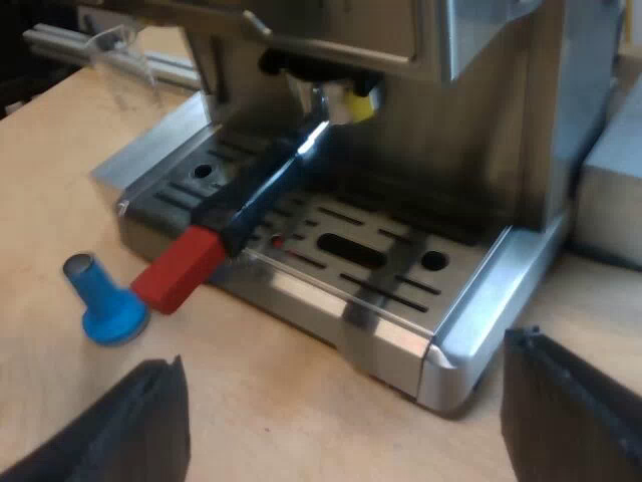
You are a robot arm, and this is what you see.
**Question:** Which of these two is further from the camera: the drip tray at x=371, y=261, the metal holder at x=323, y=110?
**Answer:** the drip tray

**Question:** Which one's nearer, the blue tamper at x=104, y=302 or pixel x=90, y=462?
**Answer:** pixel x=90, y=462

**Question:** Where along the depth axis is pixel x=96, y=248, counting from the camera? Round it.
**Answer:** 56 centimeters

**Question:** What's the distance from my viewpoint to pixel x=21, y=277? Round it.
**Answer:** 55 centimeters

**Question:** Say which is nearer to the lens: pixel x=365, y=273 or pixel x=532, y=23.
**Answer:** pixel x=532, y=23

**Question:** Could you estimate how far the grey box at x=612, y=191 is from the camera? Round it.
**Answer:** 41 centimeters

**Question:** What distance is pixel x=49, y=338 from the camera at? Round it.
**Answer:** 49 centimeters

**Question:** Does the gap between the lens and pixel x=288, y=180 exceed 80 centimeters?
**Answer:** no

